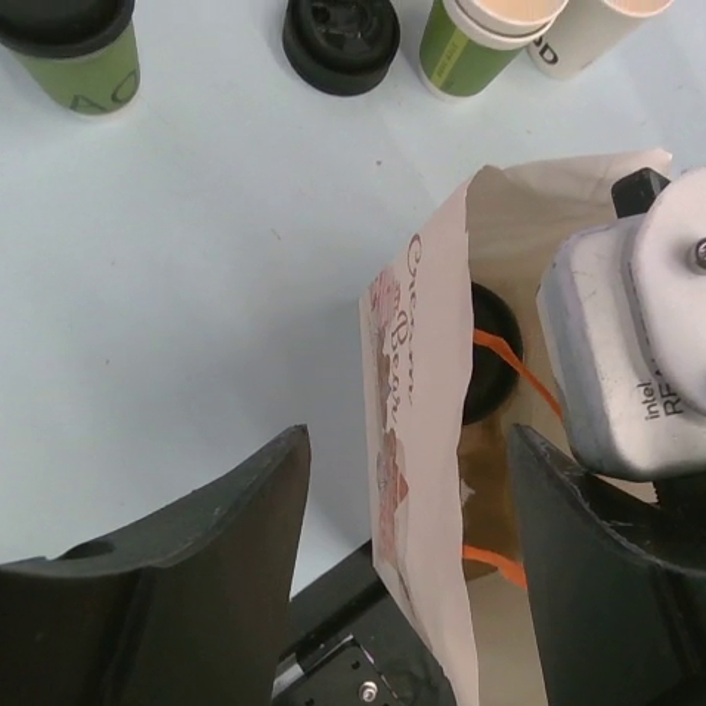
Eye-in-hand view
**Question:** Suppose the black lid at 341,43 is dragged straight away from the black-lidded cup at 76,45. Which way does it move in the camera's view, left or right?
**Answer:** right

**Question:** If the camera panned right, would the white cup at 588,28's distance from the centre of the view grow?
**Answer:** no

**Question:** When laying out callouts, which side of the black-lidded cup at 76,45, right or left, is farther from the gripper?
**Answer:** left

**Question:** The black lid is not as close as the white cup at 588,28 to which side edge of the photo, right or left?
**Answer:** right

